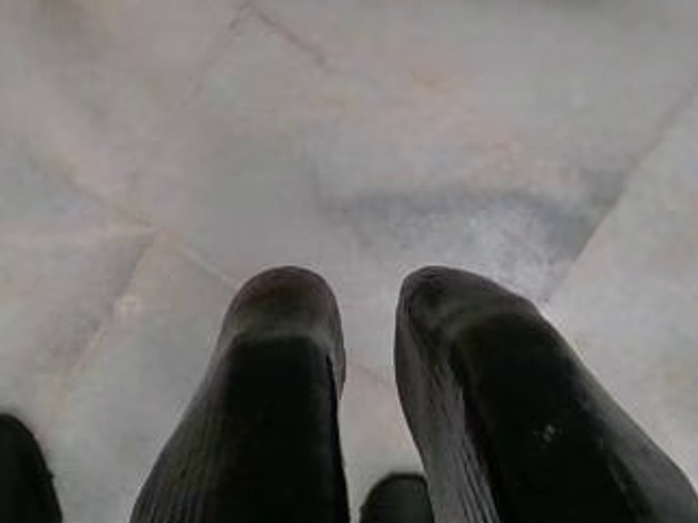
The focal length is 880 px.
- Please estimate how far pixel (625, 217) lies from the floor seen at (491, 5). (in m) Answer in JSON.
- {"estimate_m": 0.193}
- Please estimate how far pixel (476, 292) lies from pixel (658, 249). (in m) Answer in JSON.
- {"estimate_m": 0.609}
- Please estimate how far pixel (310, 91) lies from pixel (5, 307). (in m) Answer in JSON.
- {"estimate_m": 0.299}
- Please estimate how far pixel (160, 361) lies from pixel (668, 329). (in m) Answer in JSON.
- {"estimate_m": 0.378}
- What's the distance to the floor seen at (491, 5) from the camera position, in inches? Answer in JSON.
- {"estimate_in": 27.0}
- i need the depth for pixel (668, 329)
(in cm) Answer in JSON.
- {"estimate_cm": 65.4}
